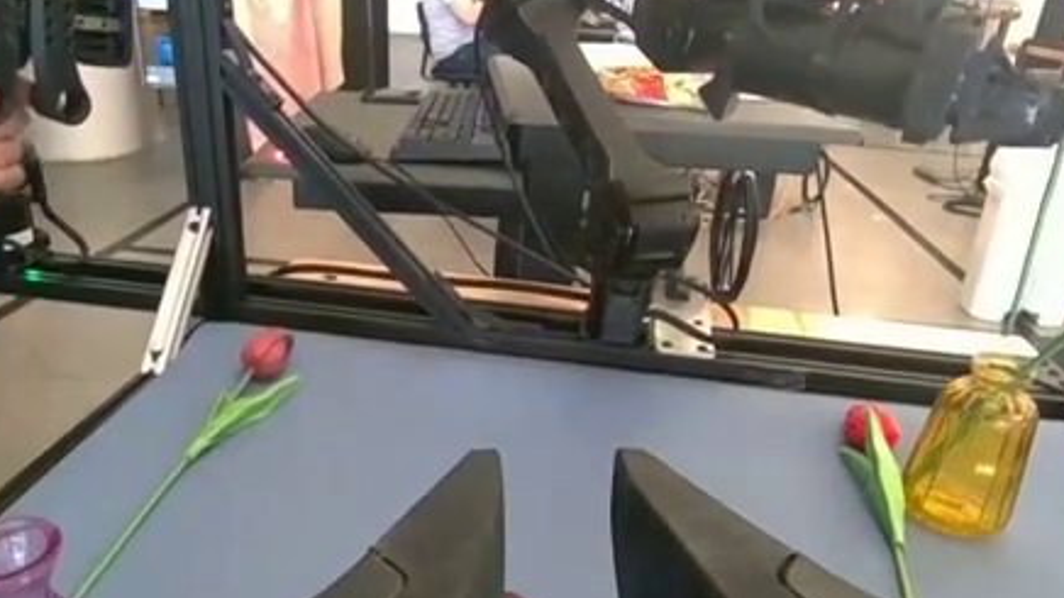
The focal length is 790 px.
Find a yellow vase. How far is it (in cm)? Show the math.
Position in the image: (965, 472)
Edge pixels: (945, 533), (1003, 357)
Span in pixels = √((1003 − 945)² + (533 − 357)²) = 185 px
Actual span ≈ 11.8 cm
Depth = focal length × actual span ÷ span in pixels = 790 × 11.8 ÷ 185 = 50.4 cm
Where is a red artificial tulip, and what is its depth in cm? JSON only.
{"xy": [264, 357], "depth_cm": 62.9}
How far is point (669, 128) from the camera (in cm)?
97.8
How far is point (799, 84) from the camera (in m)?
0.48
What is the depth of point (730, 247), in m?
1.58
